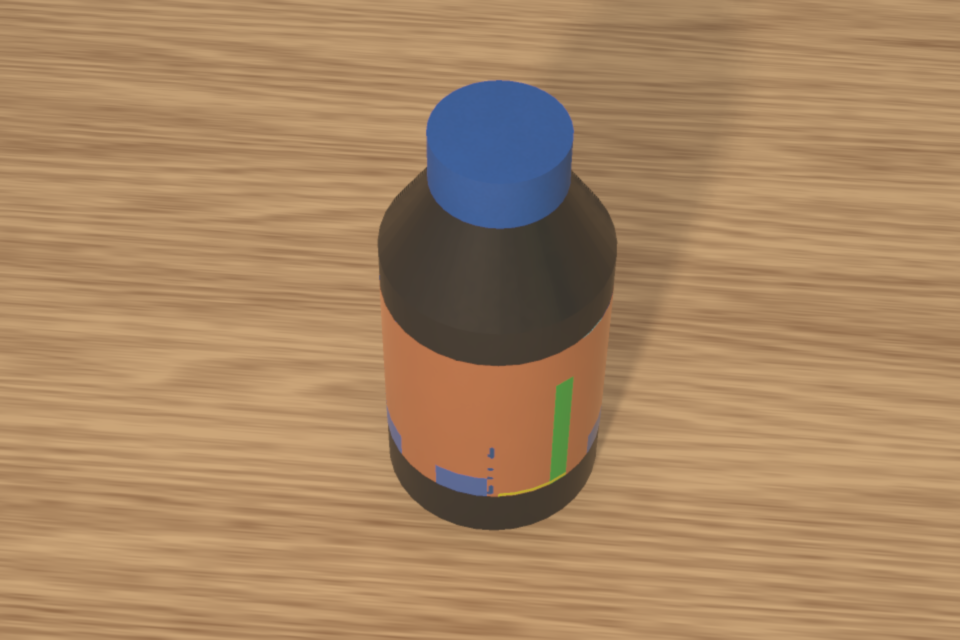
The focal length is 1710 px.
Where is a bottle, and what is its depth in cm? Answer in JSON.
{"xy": [495, 312], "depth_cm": 35.5}
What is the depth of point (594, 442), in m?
0.416
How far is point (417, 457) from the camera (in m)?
0.404
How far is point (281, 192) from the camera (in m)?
0.487
